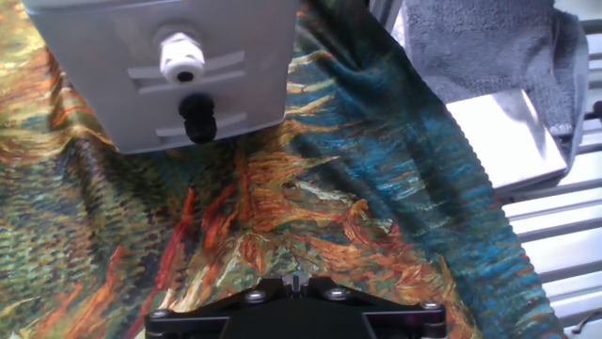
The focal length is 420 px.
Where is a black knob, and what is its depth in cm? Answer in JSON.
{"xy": [198, 104], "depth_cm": 35.3}
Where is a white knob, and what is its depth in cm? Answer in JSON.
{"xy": [182, 59], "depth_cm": 26.7}
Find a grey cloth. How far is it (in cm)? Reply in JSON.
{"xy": [490, 46], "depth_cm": 48.2}
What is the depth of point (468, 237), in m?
0.402
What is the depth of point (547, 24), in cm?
49.6
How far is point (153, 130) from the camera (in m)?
0.387
